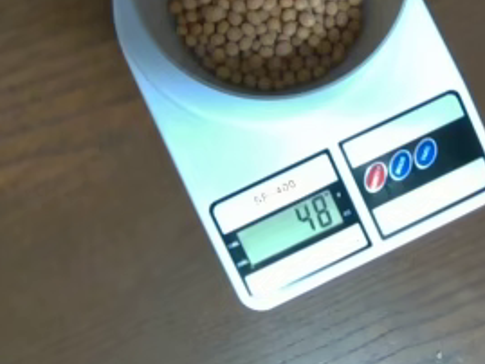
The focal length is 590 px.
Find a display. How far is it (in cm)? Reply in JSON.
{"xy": [305, 220], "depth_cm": 29.9}
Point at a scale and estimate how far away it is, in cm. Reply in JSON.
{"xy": [330, 168], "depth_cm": 29.9}
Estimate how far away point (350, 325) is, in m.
0.314
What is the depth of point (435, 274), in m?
0.317
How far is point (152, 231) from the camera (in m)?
0.315
